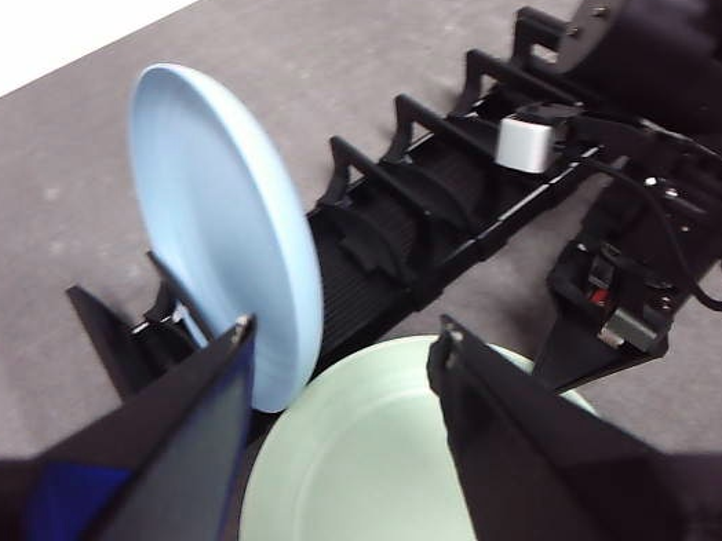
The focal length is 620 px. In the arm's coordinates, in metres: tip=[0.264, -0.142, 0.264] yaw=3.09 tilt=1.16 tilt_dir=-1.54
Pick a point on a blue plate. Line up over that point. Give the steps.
Blue plate: pixel (217, 226)
Going straight down, the gripper lands: below the picture
Offset right in the picture ~ -0.113 m
Offset up in the picture ~ 0.211 m
Picture right, in the arm's axes = (cos(yaw), sin(yaw)) = (cos(3.09), sin(3.09)) = (-0.999, 0.052)
Picture up, in the arm's axes = (-sin(yaw), cos(yaw)) = (-0.052, -0.999)
Move = offset right * picture right + offset up * picture up = -0.113 * (-0.999, 0.052) + 0.211 * (-0.052, -0.999) = (0.102, -0.217) m
Target = tip + move = (0.264, -0.142) + (0.102, -0.217) = (0.366, -0.359) m
Length of the move = sqrt(0.102**2 + (-0.217)**2) = 0.240 m
Already lined up (within 0.02 m)? 0.240 >= 0.02, so no
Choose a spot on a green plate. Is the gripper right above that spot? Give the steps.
Green plate: pixel (363, 459)
Going straight down, the gripper lands: below the picture
Offset right in the picture ~ -0.037 m
Offset up in the picture ~ 0.094 m
Picture right, in the arm's axes = (cos(yaw), sin(yaw)) = (cos(3.09), sin(3.09)) = (-0.999, 0.052)
Picture up, in the arm's axes = (-sin(yaw), cos(yaw)) = (-0.052, -0.999)
Move = offset right * picture right + offset up * picture up = -0.037 * (-0.999, 0.052) + 0.094 * (-0.052, -0.999) = (0.032, -0.096) m
Target = tip + move = (0.264, -0.142) + (0.032, -0.096) = (0.296, -0.238) m
Length of the move = sqrt(0.032**2 + (-0.096)**2) = 0.101 m
Lined up (within 0.02 m)? 0.101 >= 0.02, so no
